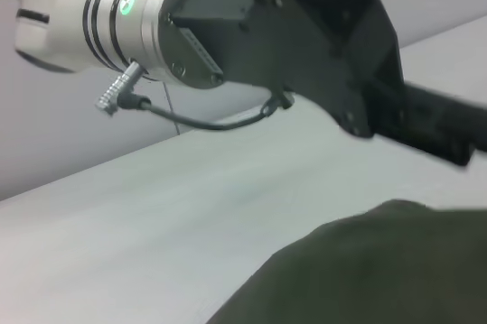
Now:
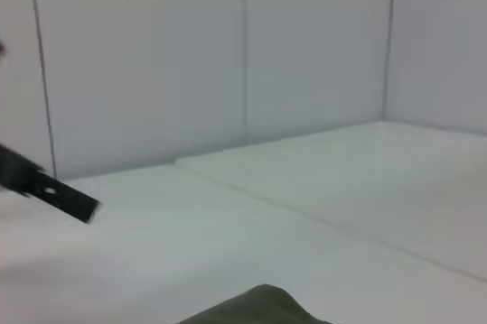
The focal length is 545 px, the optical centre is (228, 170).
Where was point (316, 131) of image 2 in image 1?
[431, 34]
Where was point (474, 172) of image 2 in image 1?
out of view
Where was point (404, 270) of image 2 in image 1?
out of view
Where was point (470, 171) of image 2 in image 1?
out of view
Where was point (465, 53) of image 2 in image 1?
out of view
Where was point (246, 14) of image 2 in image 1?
out of view
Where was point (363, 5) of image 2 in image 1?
out of view
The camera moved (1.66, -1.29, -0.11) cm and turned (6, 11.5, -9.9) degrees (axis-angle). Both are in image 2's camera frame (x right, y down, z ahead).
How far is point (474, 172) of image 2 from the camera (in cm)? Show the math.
In image 1: out of view, so can't triangulate
Depth ≈ 87.3 cm
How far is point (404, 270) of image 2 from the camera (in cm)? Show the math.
In image 1: out of view, so can't triangulate
Depth ≈ 53.8 cm
